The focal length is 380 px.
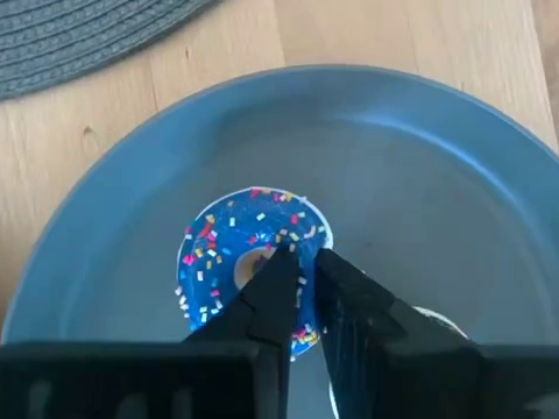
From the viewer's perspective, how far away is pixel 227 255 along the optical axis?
10.0 cm

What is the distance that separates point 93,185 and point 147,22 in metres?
0.06

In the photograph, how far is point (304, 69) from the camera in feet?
0.36

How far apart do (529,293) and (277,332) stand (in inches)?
4.31

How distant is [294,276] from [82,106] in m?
0.10

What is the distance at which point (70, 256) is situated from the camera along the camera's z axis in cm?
11.0

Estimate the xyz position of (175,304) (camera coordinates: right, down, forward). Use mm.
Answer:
(-35, 32, 126)

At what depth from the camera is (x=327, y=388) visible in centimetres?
12.9

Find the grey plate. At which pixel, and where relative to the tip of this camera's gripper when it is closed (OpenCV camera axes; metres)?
(446, 175), offset (0.049, -0.030, 0.021)

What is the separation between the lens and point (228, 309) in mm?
70

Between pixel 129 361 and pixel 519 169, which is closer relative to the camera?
pixel 129 361

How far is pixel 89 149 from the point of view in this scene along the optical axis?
12.8 cm

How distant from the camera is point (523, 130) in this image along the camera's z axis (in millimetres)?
116

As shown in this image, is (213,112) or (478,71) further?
(478,71)

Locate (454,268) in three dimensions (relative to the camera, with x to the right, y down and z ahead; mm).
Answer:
(60, 20, 131)

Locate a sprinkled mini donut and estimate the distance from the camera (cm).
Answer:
[247, 262], 10.1 cm

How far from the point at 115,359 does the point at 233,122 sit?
3.62 inches

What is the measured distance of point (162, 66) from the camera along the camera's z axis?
0.13 metres

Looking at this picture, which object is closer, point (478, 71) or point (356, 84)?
point (356, 84)
